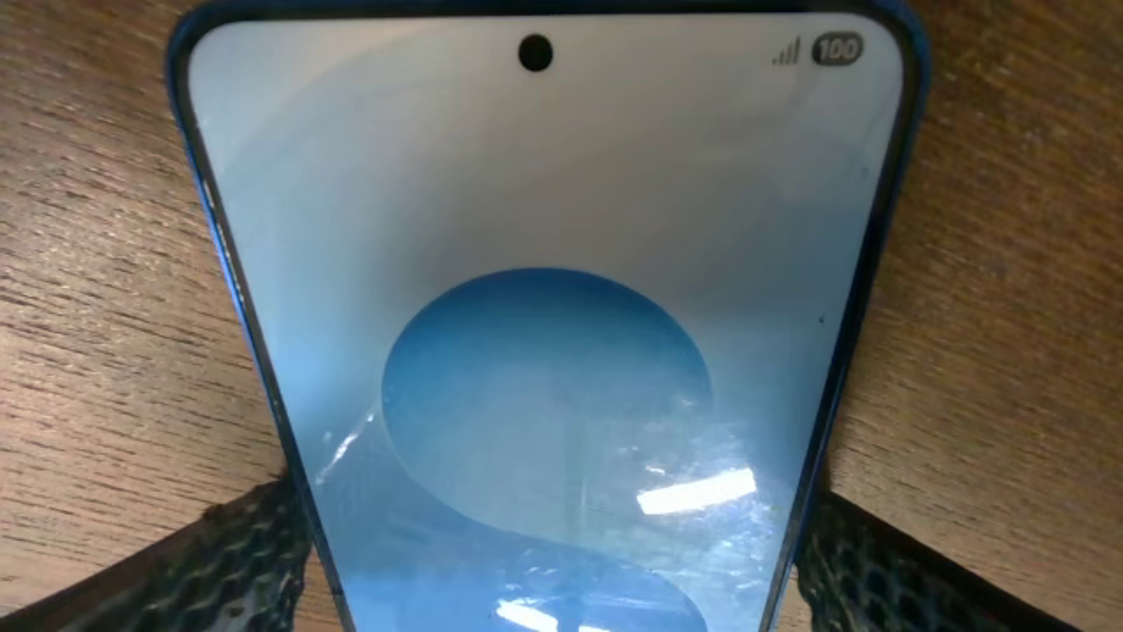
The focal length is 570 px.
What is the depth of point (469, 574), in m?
0.095
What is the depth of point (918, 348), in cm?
8.0
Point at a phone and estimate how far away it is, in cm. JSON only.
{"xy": [548, 195], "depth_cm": 6.7}
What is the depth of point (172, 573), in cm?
6.1
